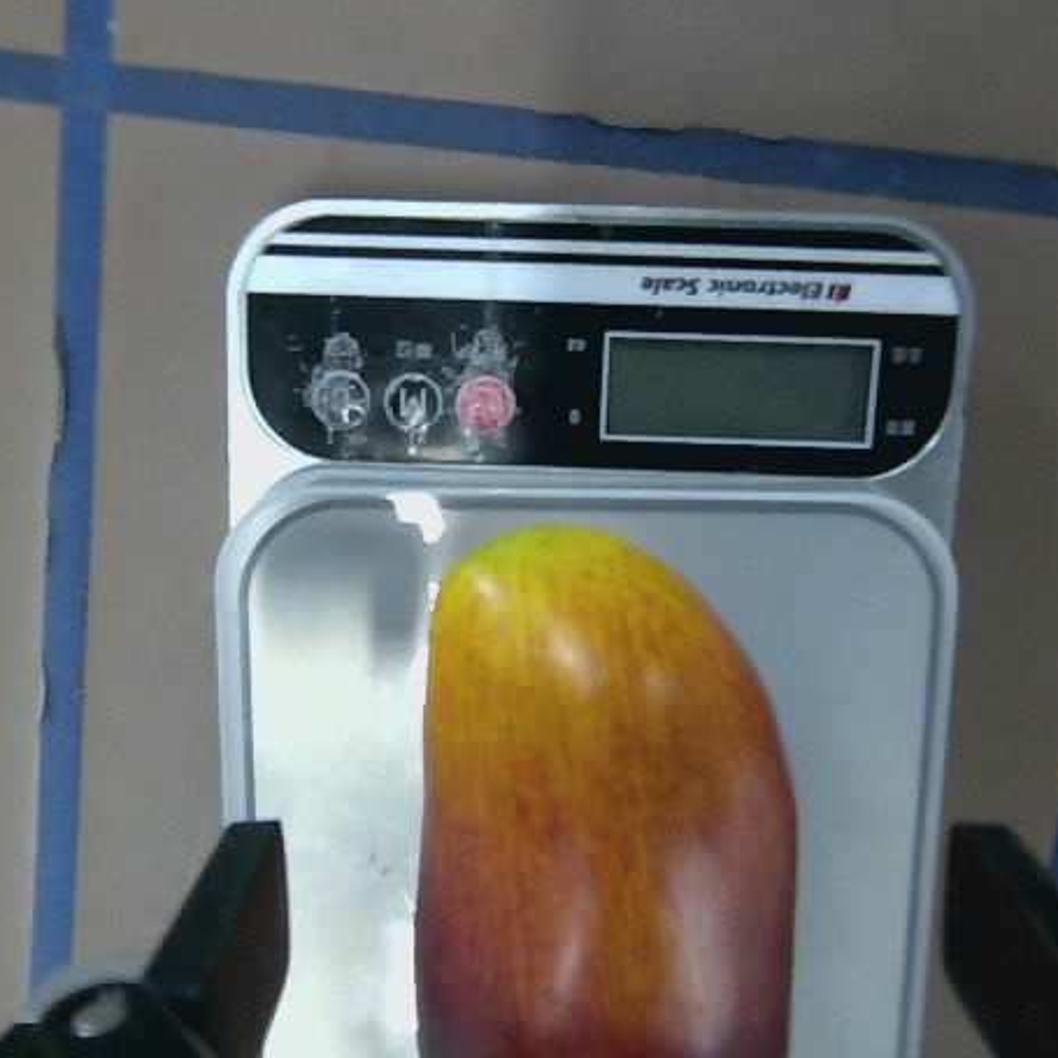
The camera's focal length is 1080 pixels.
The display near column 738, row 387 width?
approx. 0.9 inches

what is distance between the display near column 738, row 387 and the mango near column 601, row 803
approx. 3.9 inches

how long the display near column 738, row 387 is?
approx. 2.2 inches

